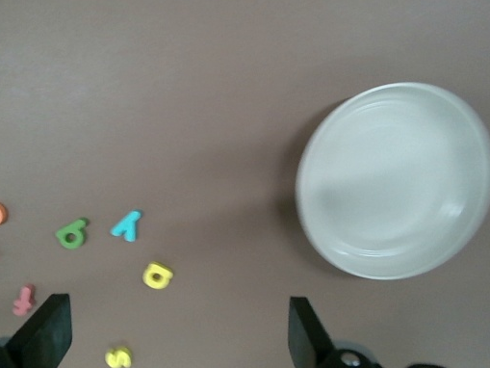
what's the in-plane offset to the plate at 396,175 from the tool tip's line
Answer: The end effector points straight at the plate at 396,175 after shifting 20.9 cm to the right and 2.8 cm up.
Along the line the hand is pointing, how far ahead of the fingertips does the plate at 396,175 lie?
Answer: Along where the gripper points, the separation between its tips and the plate at 396,175 is 22.4 cm.
